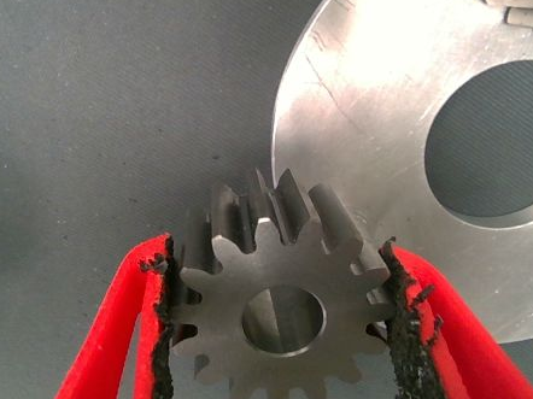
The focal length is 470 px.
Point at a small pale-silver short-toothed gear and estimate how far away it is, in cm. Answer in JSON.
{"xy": [279, 300], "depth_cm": 9.3}
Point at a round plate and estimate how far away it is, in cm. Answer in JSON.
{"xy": [405, 30], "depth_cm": 12.2}
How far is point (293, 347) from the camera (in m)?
0.09
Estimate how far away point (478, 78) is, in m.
0.13
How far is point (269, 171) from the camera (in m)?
0.14
